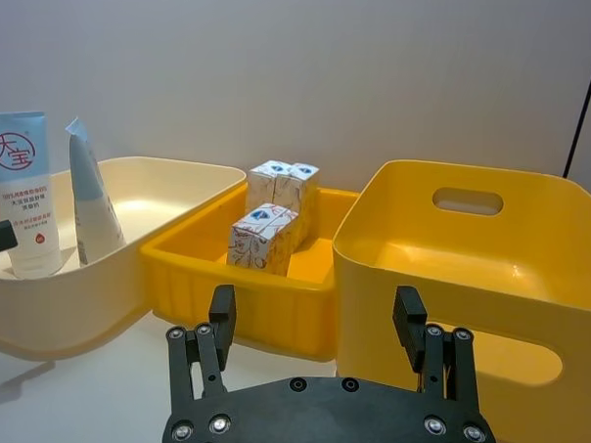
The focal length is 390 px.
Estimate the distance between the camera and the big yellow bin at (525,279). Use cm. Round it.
45 cm
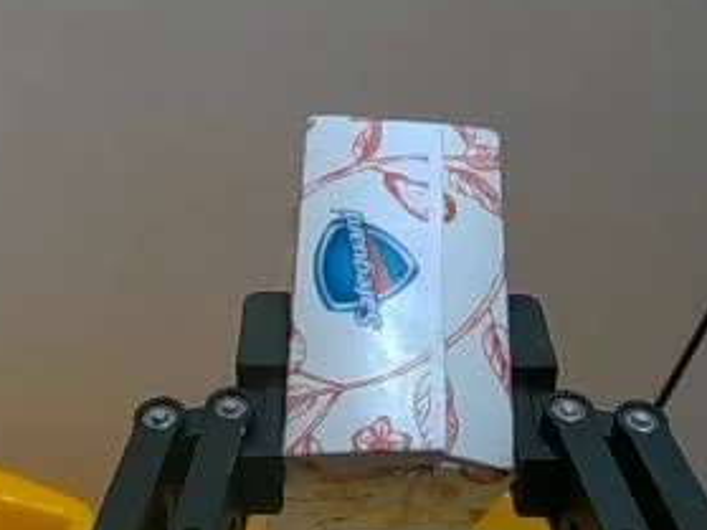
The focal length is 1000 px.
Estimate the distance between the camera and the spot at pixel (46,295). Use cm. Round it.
39 cm
